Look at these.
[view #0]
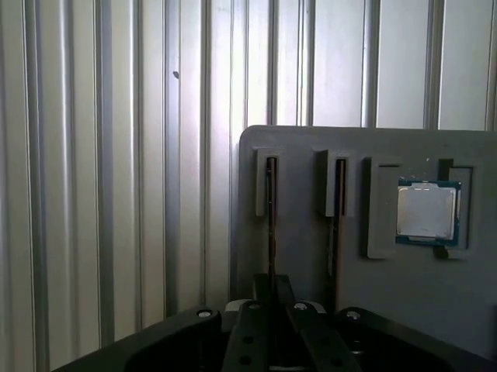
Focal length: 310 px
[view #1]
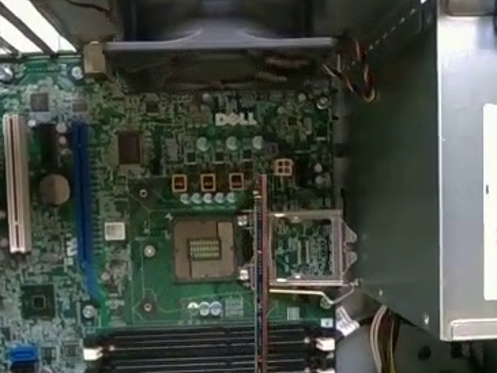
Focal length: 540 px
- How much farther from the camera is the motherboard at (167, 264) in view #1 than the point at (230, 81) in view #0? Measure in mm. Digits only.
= 168
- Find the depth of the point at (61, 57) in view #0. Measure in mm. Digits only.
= 178
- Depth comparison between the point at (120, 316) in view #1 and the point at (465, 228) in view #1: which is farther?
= point at (120, 316) in view #1
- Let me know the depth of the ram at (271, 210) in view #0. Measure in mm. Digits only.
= 168
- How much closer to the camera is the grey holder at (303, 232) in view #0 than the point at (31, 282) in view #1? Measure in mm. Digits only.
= 163
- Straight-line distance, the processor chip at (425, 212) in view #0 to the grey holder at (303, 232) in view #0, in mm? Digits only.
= 70
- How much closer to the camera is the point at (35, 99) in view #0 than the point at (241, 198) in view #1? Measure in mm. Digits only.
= 176
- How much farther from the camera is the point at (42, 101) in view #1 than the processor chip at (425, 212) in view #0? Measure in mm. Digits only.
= 171
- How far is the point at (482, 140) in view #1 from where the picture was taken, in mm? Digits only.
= 219
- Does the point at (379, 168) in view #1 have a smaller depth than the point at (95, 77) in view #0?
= No.
